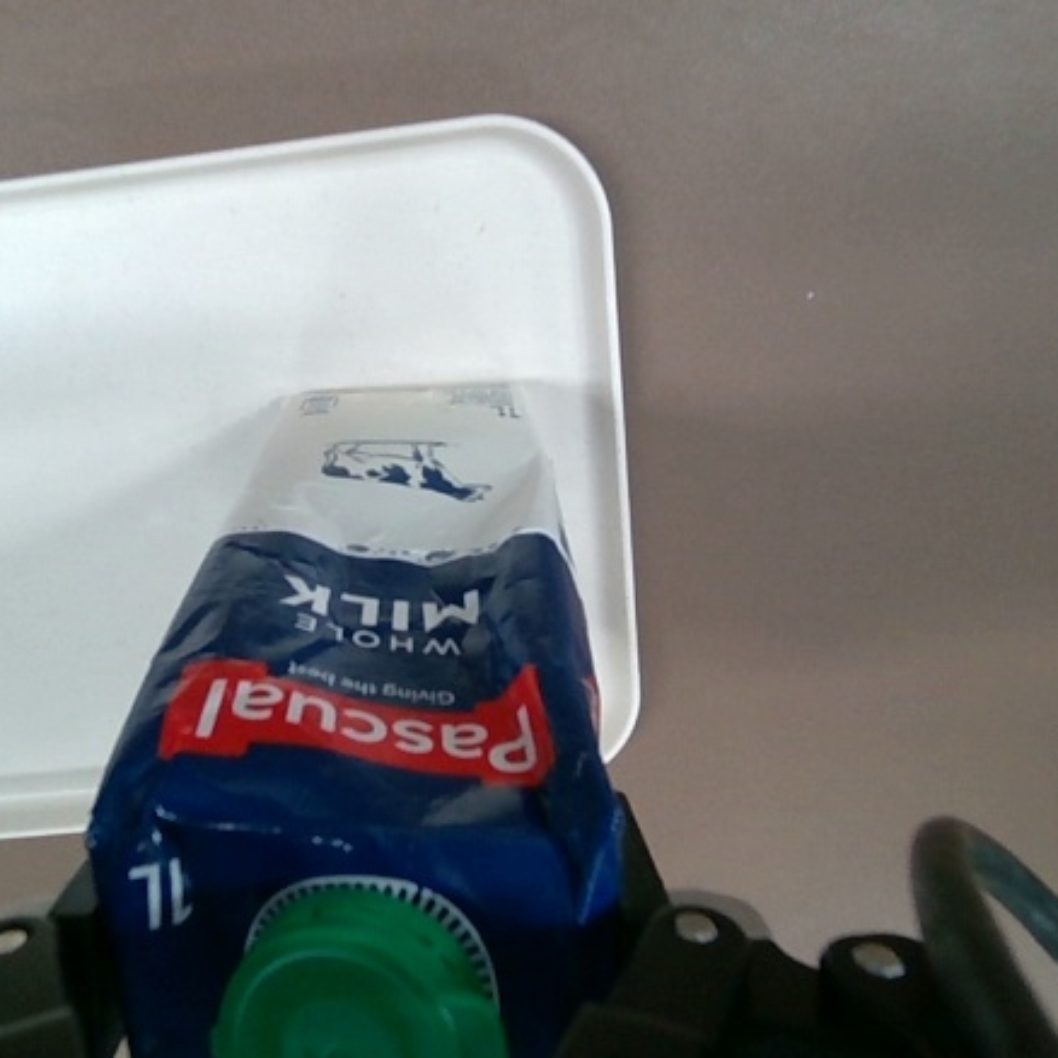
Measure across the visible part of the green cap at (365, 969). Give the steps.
True size ≈ 2.9 cm
Endpoints: (237, 969), (489, 969)
Size in pixels = 489 − 237 = 252 px
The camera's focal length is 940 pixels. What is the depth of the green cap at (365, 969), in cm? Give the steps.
Distance = focal length × true size ÷ size in pixels = 940 × 2.9 ÷ 252 = 10.8 cm
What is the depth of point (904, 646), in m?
0.321
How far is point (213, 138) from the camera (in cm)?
27.0
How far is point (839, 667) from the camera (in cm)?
32.4
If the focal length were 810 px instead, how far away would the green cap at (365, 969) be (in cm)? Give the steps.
Distance = focal length × true size ÷ size in pixels = 810 × 2.9 ÷ 252 = 9.3 cm
